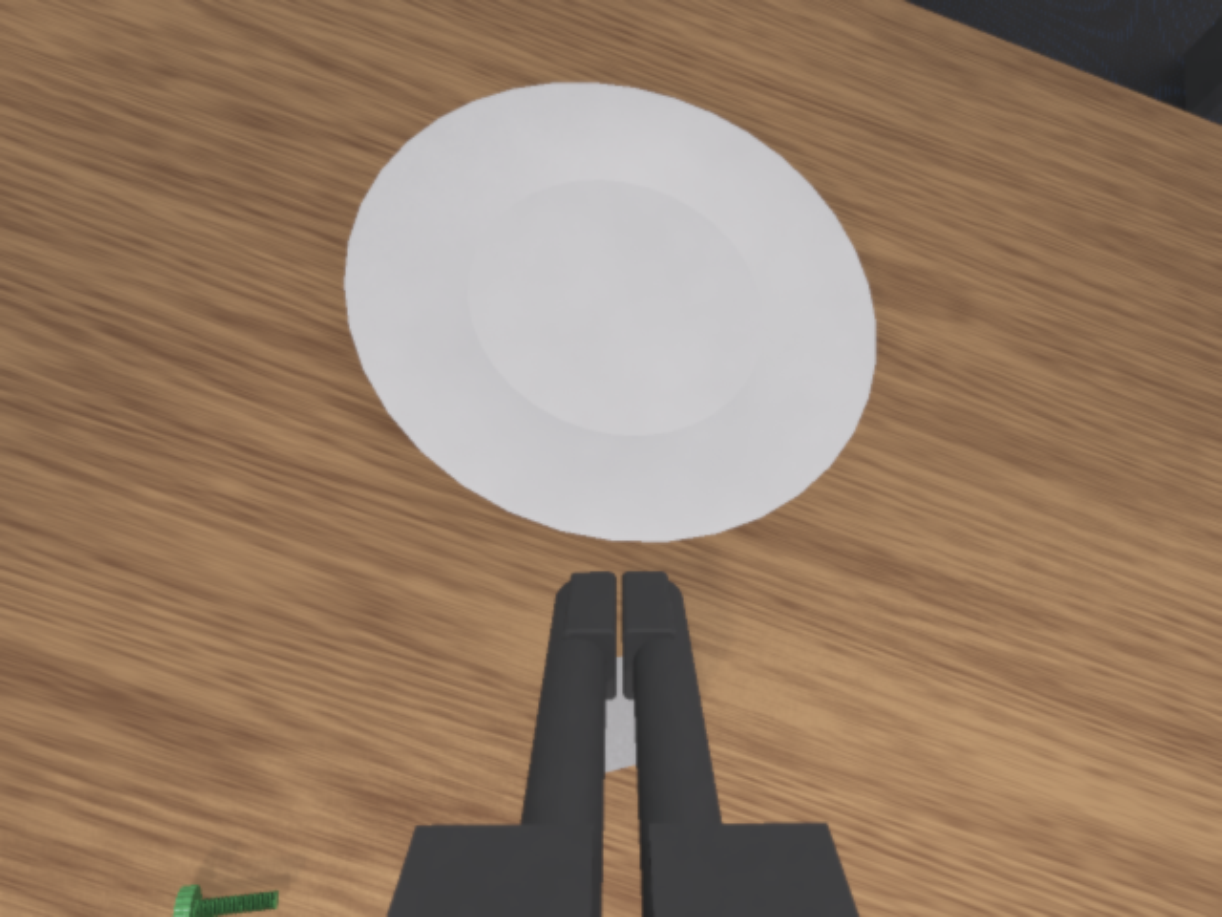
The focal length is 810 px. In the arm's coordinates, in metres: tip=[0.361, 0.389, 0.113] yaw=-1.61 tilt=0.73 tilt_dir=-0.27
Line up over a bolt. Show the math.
Bolt: pixel (222, 904)
Where the gripper would land if lowered straight down: (533, 703)
Gap right in the picture: about -0.100 m
Gap up in the picture: about -0.065 m
Picture right, in the arm's axes = (cos(yaw), sin(yaw)) = (cos(-1.61), sin(-1.61)) = (-0.039, -0.999)
Picture up, in the arm's axes = (-sin(yaw), cos(yaw)) = (0.999, -0.039)
Move = gap right * picture right + gap up * picture up = -0.100 * (-0.039, -0.999) + (-0.065) * (0.999, -0.039) = (-0.061, 0.102) m
Target = tip + move = (0.361, 0.389) + (-0.061, 0.102) = (0.300, 0.491) m
Length of the move = sqrt((-0.061)^2 + 0.102^2) = 0.119 m
Lined up already (within 0.02 m)? 0.119 >= 0.02, so no
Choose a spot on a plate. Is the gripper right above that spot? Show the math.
Plate: pixel (610, 312)
Where the gripper would land if lowered straight down: (533, 703)
Gap right in the picture: about 0.031 m
Gap up in the picture: about 0.179 m
Picture right, in the arm's axes = (cos(yaw), sin(yaw)) = (cos(-1.61), sin(-1.61)) = (-0.039, -0.999)
Picture up, in the arm's axes = (-sin(yaw), cos(yaw)) = (0.999, -0.039)
Move = gap right * picture right + gap up * picture up = 0.031 * (-0.039, -0.999) + 0.179 * (0.999, -0.039) = (0.178, -0.038) m
Target = tip + move = (0.361, 0.389) + (0.178, -0.038) = (0.539, 0.351) m
Length of the move = sqrt(0.178^2 + (-0.038)^2) = 0.182 m
Lined up (within 0.02 m)? 0.182 >= 0.02, so no
